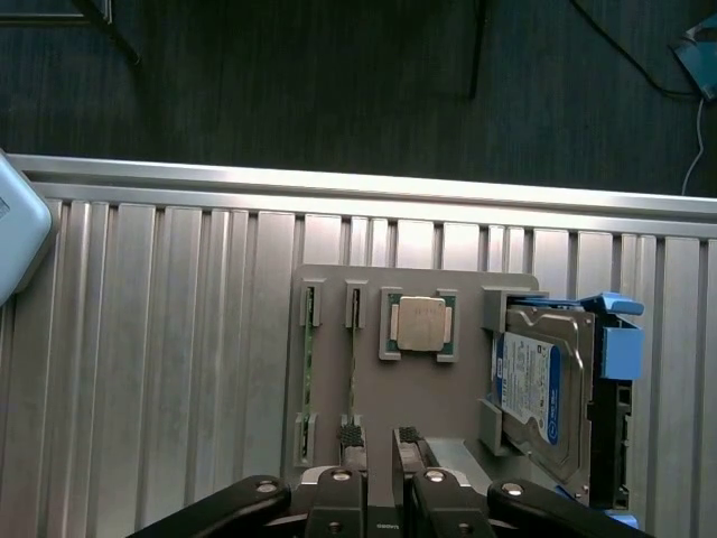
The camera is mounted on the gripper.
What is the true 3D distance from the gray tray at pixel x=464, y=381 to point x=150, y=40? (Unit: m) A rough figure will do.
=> Approx. 1.33 meters.
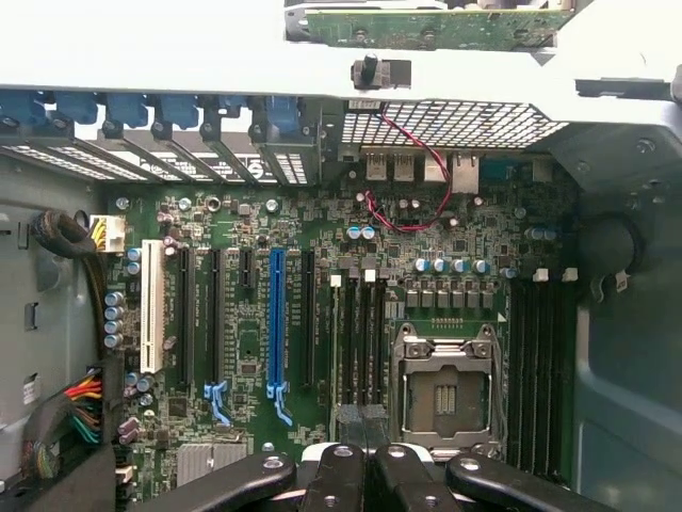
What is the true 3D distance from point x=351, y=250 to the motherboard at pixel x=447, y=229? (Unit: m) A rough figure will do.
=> Approx. 0.07 meters.
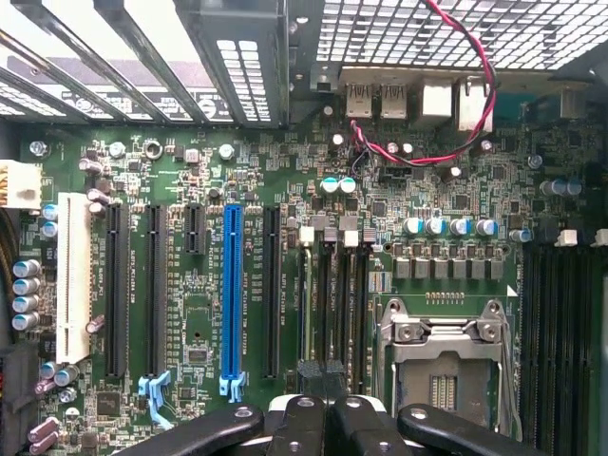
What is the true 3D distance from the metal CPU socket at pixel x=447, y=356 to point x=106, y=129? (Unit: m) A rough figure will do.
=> Approx. 0.23 meters.
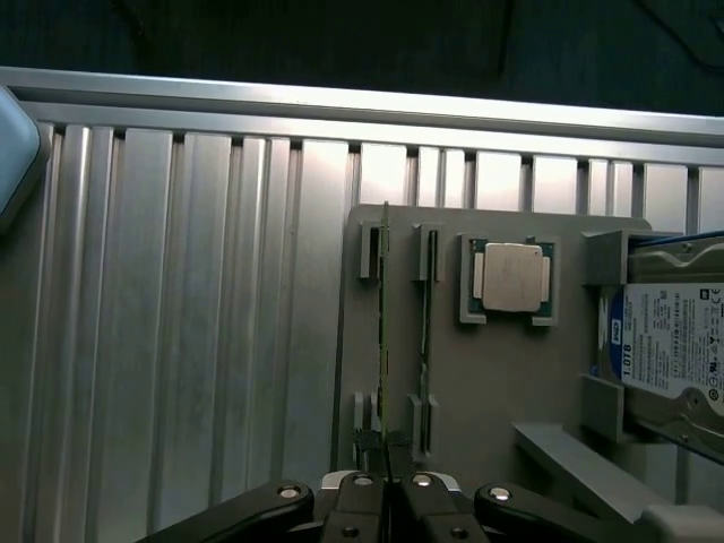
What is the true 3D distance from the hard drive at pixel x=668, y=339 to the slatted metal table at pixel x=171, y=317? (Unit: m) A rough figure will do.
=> Approx. 0.29 meters.
